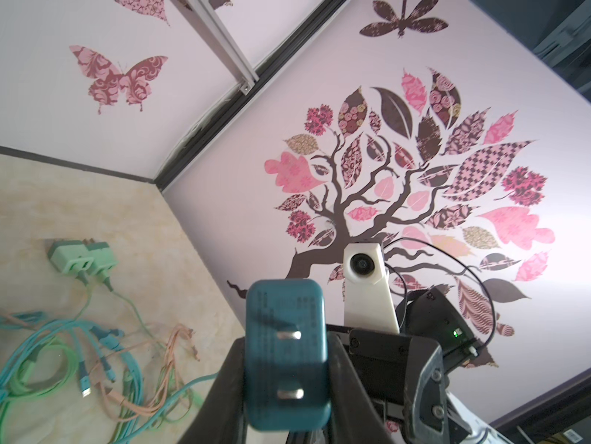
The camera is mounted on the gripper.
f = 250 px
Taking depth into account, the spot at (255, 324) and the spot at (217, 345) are 54.2 cm apart.
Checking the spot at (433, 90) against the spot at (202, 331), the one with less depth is the spot at (202, 331).
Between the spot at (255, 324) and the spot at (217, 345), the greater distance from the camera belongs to the spot at (217, 345).
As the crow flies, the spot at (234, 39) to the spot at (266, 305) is 69.2 cm.
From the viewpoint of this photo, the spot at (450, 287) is 62.7 cm away.
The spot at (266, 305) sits 8.1 cm from the camera.
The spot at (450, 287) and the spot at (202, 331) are 58.8 cm apart.
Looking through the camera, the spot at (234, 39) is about 58.9 cm away.
